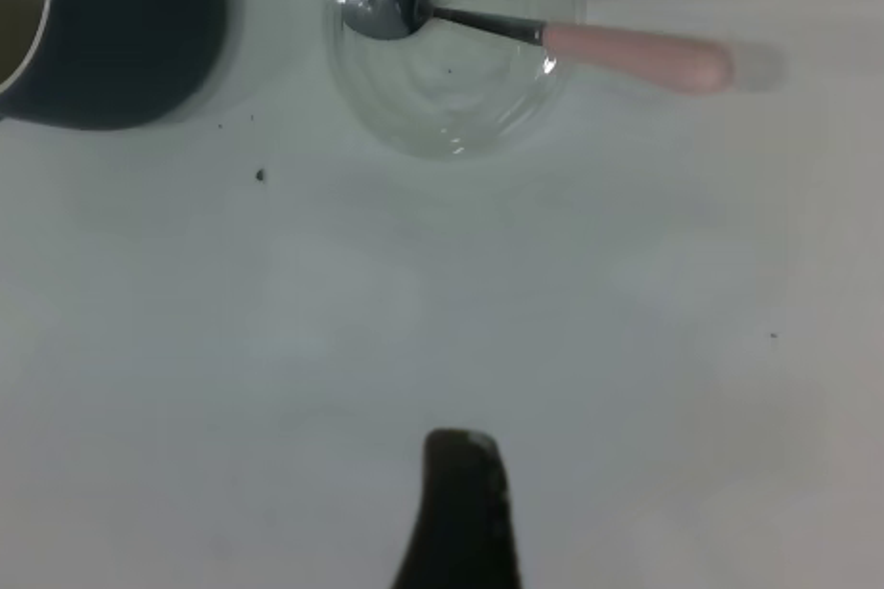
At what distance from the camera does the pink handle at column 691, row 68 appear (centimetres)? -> 32.0
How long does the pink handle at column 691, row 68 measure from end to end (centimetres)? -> 5.9
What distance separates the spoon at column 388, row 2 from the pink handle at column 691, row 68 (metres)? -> 0.115
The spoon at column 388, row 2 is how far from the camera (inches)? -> 15.7
